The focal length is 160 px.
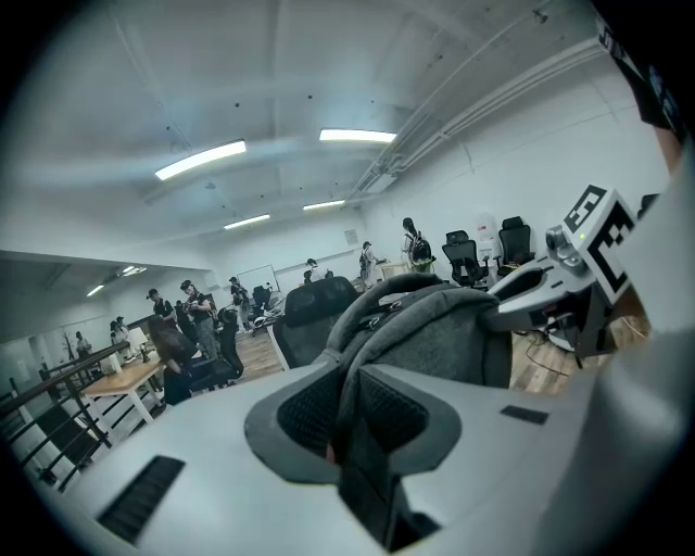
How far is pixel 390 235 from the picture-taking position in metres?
4.643

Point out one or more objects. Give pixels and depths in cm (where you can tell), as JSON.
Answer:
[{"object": "strap", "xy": [350, 401], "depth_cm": 9.6}, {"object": "bag", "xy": [436, 336]}, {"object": "chair", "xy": [315, 315], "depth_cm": 73.3}]

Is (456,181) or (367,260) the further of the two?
(367,260)

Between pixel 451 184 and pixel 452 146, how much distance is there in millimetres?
744

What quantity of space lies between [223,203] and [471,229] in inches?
224.86

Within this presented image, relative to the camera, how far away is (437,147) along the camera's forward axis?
2.508 meters

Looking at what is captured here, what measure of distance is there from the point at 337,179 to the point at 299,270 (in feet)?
9.868

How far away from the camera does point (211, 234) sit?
4.453m

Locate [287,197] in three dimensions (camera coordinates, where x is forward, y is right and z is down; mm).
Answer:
(4397, -1747, -2434)

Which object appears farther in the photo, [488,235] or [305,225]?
[305,225]

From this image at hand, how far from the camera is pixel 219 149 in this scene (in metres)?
1.376

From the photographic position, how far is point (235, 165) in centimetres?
238.5

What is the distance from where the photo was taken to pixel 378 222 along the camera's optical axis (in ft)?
16.271

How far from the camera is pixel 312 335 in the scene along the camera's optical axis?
2.391 feet

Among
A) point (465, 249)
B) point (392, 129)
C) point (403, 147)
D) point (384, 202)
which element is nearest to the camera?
point (465, 249)

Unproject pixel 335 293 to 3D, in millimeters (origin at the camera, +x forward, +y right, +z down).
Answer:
(745, -52, 67)

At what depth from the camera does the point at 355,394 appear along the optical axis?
0.096 meters

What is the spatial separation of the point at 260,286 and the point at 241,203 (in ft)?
8.511
